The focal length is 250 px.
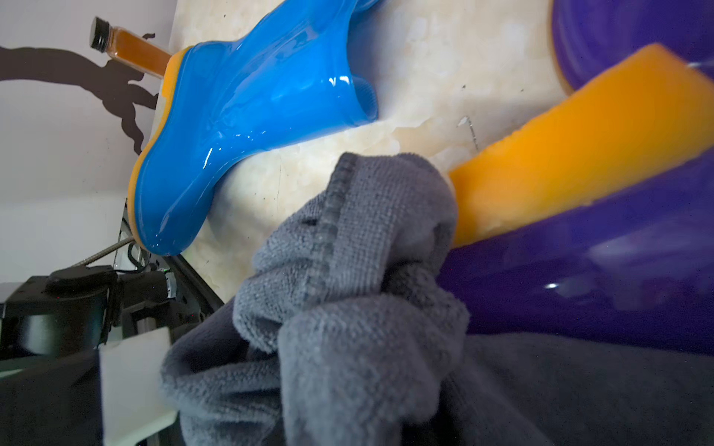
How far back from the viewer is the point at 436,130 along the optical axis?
0.170 metres

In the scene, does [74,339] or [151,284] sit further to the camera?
[151,284]

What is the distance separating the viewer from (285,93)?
0.197 metres

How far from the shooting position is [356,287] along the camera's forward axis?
0.061 metres

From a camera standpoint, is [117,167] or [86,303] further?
[117,167]

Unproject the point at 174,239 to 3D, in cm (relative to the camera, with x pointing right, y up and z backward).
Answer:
(-20.3, -2.7, -29.2)

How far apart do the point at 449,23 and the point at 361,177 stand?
0.166 meters

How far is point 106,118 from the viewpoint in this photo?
0.495 metres

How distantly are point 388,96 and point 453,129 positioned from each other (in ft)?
0.189

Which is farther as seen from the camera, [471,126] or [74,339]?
[74,339]

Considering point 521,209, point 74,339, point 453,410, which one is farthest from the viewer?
point 74,339

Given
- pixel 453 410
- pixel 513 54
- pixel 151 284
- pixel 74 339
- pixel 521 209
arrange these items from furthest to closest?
pixel 151 284, pixel 74 339, pixel 513 54, pixel 521 209, pixel 453 410

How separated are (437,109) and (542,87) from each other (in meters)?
0.057

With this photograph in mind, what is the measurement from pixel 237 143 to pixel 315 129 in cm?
10.5

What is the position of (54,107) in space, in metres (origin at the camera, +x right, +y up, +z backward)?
(-0.525, 0.177, -0.444)

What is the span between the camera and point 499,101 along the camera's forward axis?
149mm

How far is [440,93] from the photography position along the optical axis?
0.559ft

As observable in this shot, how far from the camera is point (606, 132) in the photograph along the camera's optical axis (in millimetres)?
80

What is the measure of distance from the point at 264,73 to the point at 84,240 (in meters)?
0.602

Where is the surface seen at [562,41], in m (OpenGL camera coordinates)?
(0.114, 0.086, -0.132)

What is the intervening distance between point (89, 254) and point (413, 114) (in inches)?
28.25

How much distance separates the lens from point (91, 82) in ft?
1.533

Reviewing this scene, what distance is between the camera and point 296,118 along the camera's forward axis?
20.5cm
